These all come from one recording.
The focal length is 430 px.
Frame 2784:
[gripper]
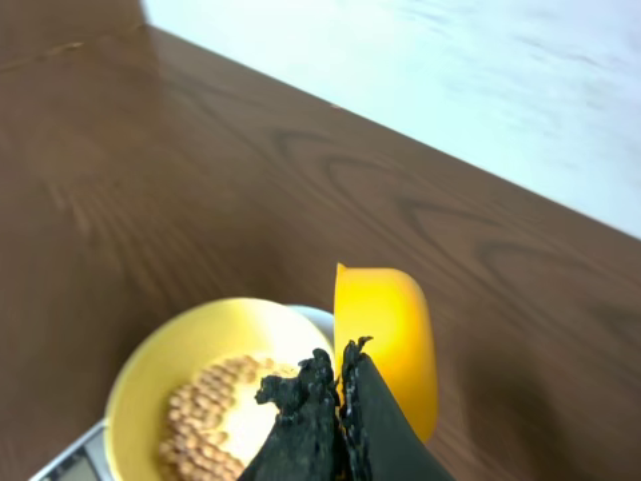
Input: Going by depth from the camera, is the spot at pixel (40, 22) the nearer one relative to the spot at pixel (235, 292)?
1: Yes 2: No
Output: 2
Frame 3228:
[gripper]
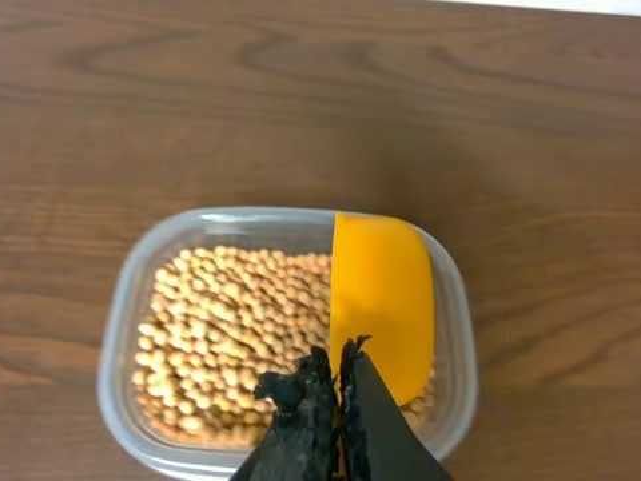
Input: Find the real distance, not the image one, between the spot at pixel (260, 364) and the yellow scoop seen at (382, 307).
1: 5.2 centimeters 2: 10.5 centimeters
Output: 2
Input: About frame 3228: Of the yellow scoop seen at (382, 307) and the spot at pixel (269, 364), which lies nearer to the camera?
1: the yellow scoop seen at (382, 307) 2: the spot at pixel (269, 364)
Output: 1
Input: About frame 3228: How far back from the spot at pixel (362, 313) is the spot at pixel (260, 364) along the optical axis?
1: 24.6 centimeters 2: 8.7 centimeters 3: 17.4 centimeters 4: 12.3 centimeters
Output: 2
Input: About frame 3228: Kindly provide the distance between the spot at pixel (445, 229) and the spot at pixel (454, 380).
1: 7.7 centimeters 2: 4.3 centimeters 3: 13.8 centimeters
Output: 3
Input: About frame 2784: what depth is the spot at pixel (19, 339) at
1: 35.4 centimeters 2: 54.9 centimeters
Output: 1
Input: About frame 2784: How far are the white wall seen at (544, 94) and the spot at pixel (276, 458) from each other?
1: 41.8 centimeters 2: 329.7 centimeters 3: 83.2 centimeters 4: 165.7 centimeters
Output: 1
